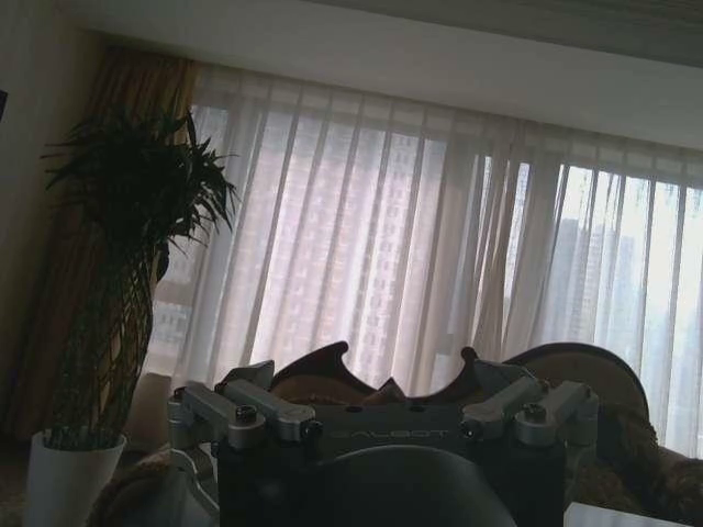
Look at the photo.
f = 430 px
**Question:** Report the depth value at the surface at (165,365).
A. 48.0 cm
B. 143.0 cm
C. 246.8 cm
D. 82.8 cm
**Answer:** C. 246.8 cm

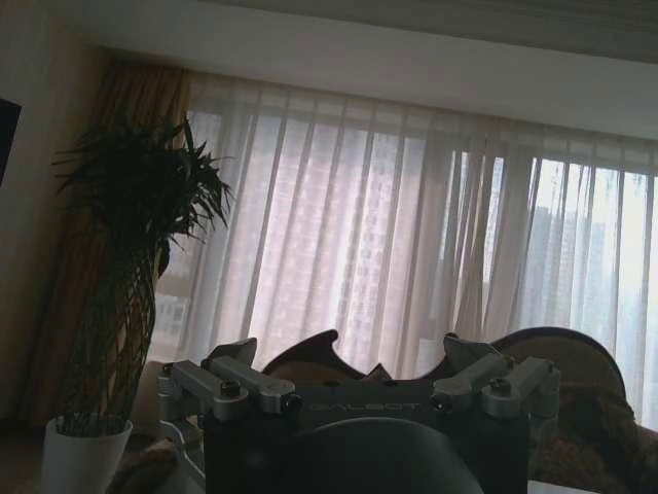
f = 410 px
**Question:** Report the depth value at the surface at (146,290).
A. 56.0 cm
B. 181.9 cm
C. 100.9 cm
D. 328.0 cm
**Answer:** B. 181.9 cm

